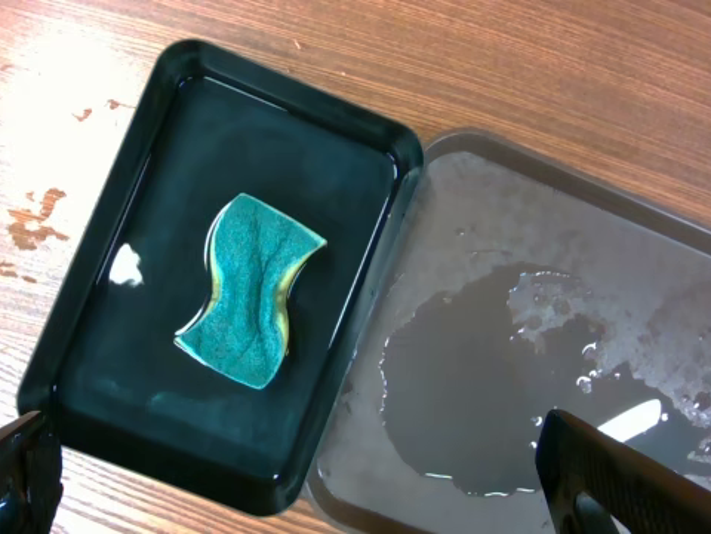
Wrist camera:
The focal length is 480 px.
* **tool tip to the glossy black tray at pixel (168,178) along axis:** 26 cm.
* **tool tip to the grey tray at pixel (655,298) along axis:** 25 cm.
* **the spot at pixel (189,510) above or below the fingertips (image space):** Below.
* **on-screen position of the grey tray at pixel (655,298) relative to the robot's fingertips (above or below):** Above.
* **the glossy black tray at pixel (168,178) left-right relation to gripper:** Left.
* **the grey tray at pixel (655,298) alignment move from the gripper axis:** Right: 27 cm; down: 11 cm.
